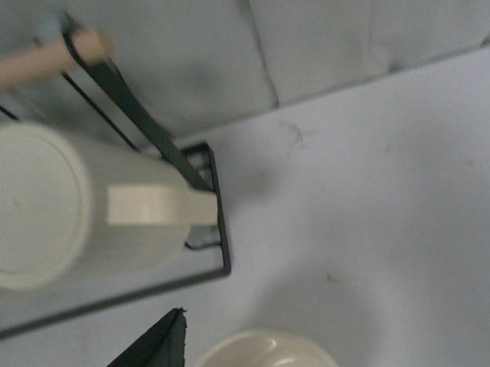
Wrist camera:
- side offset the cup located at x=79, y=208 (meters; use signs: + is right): -0.10
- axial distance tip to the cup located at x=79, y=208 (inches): 3
